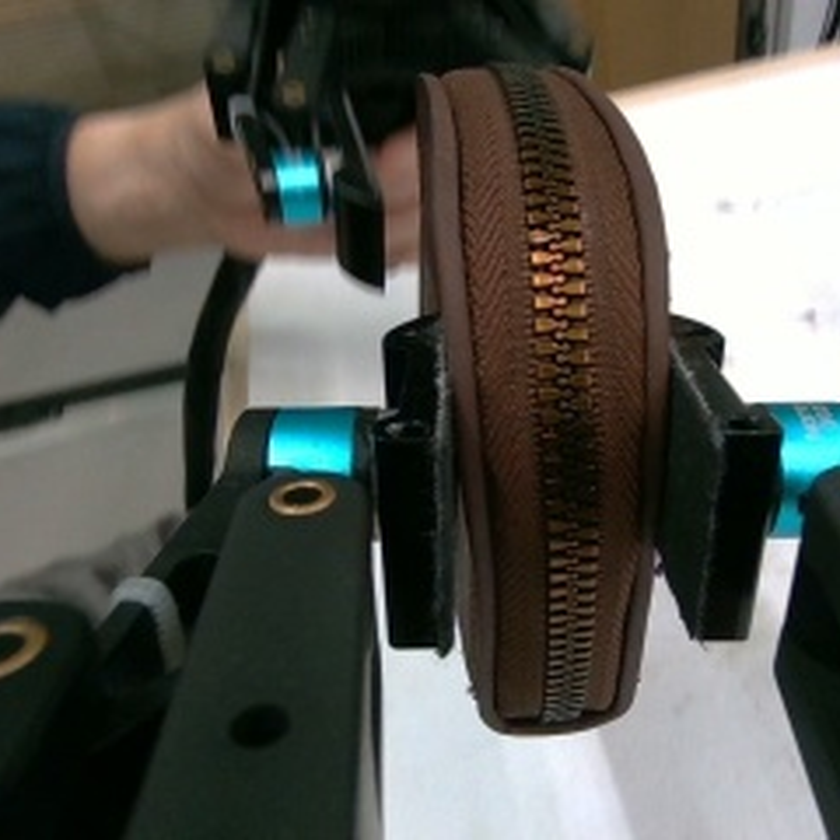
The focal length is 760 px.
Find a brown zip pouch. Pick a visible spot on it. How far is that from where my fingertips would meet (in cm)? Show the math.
Where the fingertips would meet: at (546, 463), depth ≈ 11.2 cm
Brown zip pouch: at (544, 236), depth ≈ 9.1 cm
Forward = object depth − fingertip depth = 9.1 − 11.2 = -2.1 cm
Right of the fingertips ≈ -0.2 cm
Down from the fingertips ≈ -2.8 cm
Straight-line distance = √(forward² + right² + down²) = √((-2.1)² + (-0.2)² + (-2.8)²) = 3.5 cm
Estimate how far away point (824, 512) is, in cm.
7.4
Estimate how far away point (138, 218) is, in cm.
31.4
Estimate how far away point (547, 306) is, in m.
0.091
